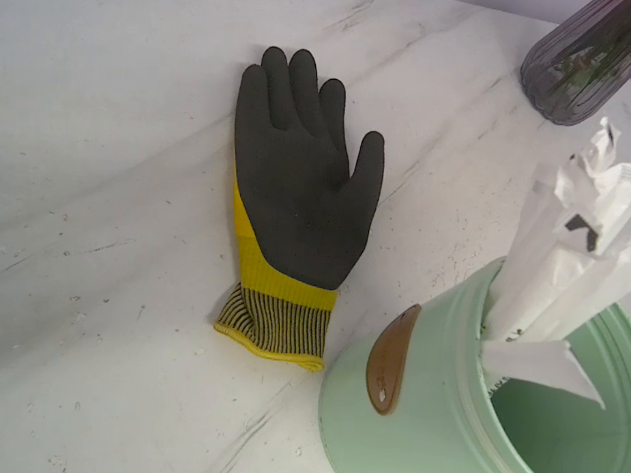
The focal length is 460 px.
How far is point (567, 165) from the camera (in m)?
0.139
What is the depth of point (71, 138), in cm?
29.5
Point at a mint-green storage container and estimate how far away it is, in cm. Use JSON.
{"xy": [461, 450], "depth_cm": 18.6}
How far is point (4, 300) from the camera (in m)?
0.248
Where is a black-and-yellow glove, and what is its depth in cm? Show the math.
Pixel: (302, 208)
Edges: (288, 360), (316, 71)
Span in the image = √((316 − 288)² + (360 − 71)²) = 290 px
Actual span ≈ 22.2 cm
Depth = focal length × actual span ÷ span in the image = 460 × 22.2 ÷ 290 = 35.2 cm
